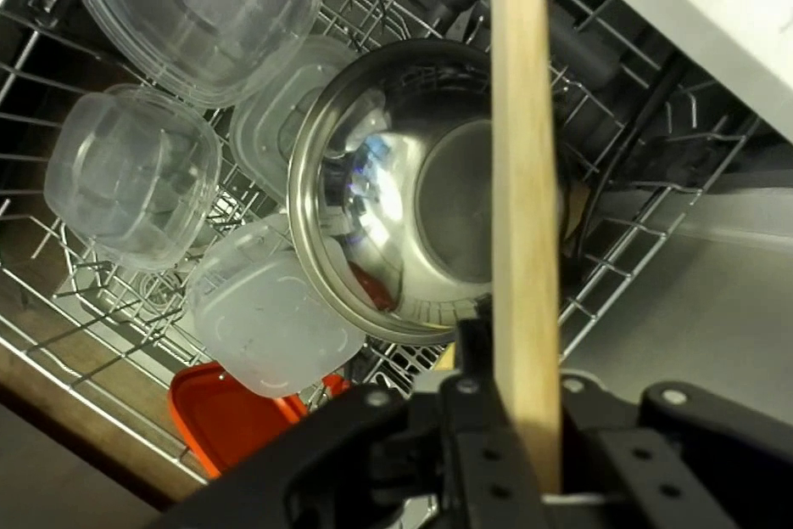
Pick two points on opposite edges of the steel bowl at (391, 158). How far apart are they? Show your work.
Actual span ~ 26.2 cm
Opposite edges: (389, 45), (389, 340)
Span in the image = 340 - 45 = 295 px
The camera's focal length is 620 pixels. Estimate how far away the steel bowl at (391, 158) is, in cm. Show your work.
Depth = focal length * actual span / span in the image = 620 * 26.2 / 295 = 55.1 cm
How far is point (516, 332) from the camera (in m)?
0.126
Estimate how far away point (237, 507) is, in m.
0.093
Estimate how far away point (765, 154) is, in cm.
47.0
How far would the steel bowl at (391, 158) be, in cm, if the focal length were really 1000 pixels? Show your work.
Depth = focal length * actual span / span in the image = 1000 * 26.2 / 295 = 88.8 cm
